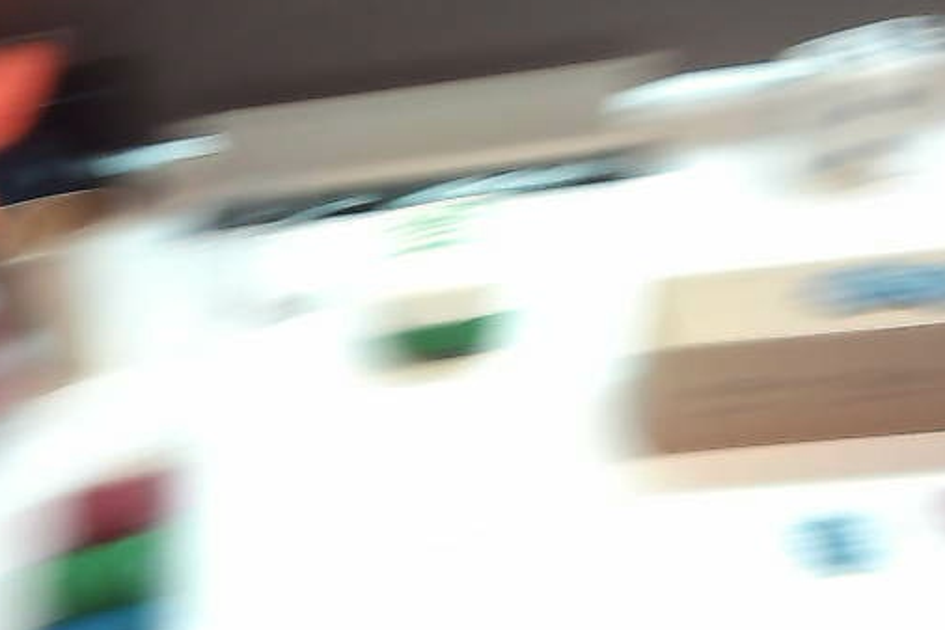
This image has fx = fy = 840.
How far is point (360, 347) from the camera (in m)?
0.541
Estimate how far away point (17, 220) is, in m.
0.528
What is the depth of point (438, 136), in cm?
71.6
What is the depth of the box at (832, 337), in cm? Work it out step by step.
Actual size ≈ 9.0 cm
Edge pixels: (826, 263), (841, 437)
Size in pixels = √((841 - 826)² + (437 - 263)²) = 175 px
Depth = focal length · actual size / size in pixels = 840 · 9.0 / 175 = 43.2 cm
